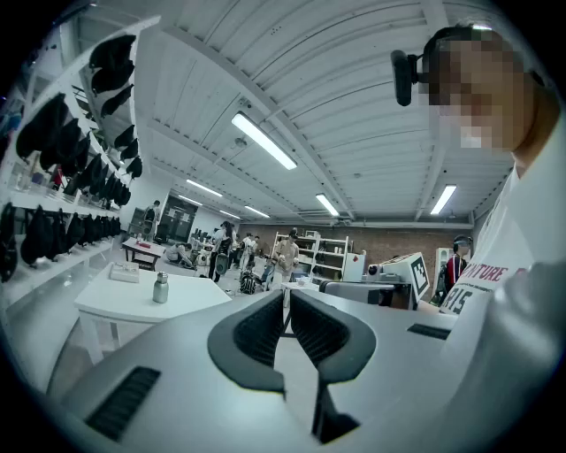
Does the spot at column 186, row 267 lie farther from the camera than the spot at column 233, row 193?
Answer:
nope
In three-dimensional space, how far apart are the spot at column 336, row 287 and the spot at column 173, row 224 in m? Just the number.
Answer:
6.12
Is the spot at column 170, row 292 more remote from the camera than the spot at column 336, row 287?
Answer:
yep
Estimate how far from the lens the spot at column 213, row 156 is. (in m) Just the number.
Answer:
2.60
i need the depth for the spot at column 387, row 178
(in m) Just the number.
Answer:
2.17
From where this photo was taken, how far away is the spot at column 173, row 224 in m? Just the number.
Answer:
4.40
